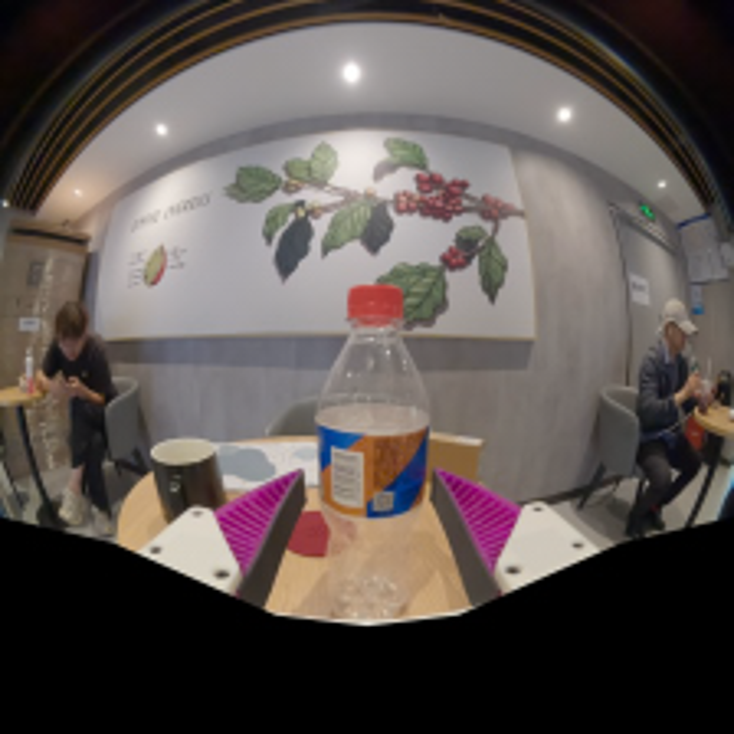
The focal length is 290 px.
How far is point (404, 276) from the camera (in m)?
1.280
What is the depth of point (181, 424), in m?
1.472
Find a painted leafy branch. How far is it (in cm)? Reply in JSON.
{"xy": [365, 217], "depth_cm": 125.7}
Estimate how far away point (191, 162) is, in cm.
126.0
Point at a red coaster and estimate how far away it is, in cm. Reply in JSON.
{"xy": [309, 535], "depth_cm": 28.1}
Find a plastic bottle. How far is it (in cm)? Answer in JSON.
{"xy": [371, 421], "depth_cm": 12.8}
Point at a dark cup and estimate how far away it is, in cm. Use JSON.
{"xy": [188, 473], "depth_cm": 24.2}
